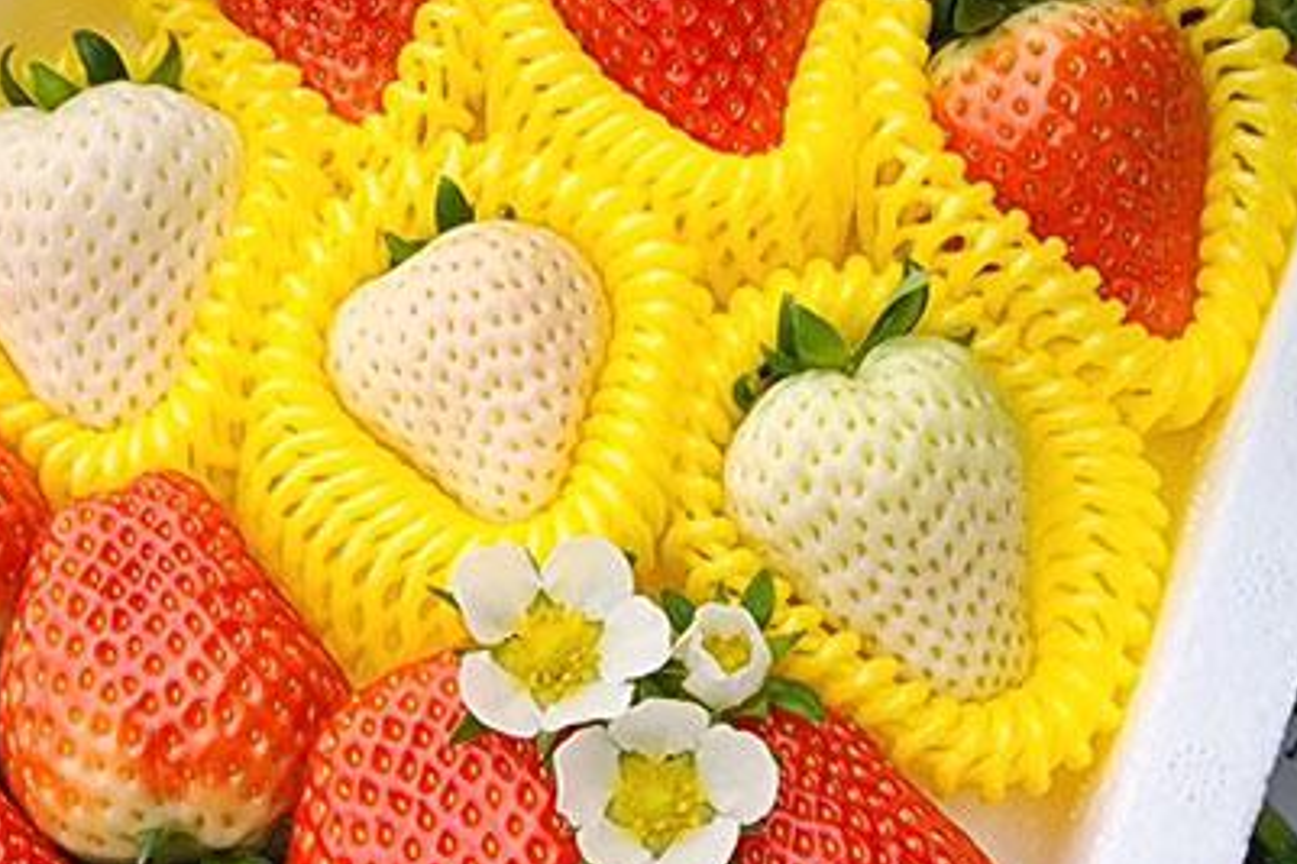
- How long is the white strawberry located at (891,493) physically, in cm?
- About 5.0 cm
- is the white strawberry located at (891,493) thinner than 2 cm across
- Nope
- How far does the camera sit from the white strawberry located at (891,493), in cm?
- About 52.6 cm
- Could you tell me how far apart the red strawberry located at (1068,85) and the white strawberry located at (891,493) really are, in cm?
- About 5.7 cm
